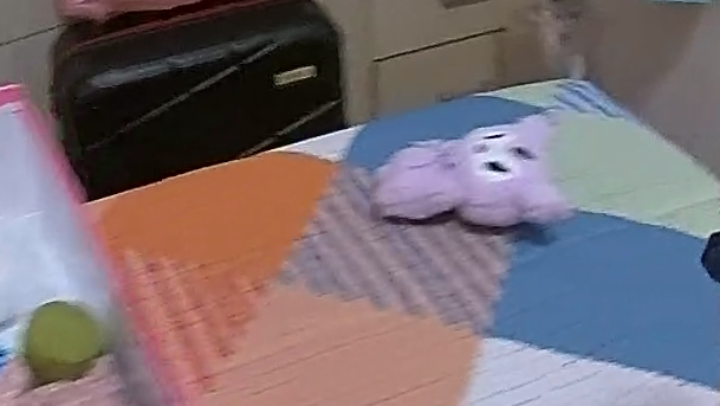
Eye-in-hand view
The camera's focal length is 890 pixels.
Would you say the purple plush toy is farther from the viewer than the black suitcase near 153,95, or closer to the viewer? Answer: closer
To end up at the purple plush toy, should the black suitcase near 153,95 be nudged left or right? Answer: right
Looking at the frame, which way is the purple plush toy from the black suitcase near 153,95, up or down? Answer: down
